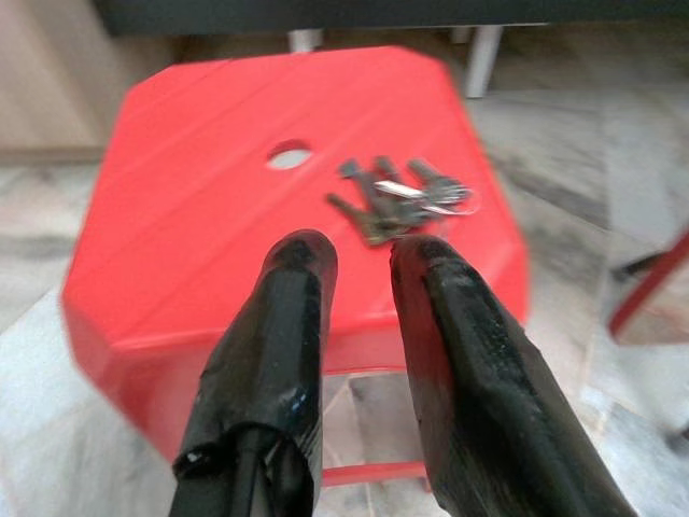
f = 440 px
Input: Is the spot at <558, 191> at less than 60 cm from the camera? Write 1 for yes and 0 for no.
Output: 0
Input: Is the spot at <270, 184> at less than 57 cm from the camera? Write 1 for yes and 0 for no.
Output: 1
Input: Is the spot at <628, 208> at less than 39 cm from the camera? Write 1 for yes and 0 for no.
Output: 0
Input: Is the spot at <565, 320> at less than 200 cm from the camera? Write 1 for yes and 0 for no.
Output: 1
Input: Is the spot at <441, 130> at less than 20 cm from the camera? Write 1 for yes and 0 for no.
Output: 0
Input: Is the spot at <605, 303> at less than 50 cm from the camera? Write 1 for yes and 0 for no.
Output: 0
